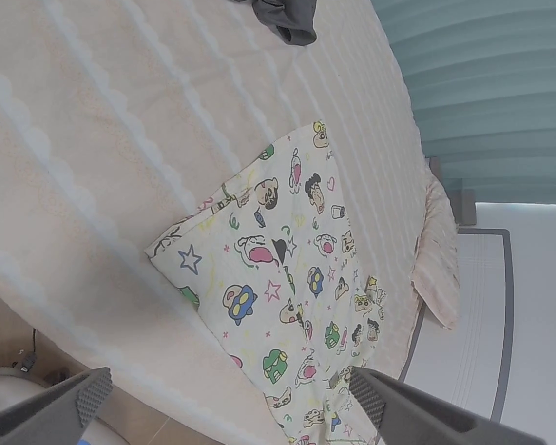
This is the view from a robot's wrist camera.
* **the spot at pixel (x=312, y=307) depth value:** 39.6 cm
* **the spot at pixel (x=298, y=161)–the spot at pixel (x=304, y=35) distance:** 22.1 cm
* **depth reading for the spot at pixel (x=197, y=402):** 22.9 cm
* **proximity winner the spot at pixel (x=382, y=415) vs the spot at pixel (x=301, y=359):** the spot at pixel (x=382, y=415)
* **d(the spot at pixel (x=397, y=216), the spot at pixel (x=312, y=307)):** 53.0 cm
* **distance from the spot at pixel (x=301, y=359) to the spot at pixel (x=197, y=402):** 17.2 cm
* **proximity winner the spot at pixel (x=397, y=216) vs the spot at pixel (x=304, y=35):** the spot at pixel (x=304, y=35)
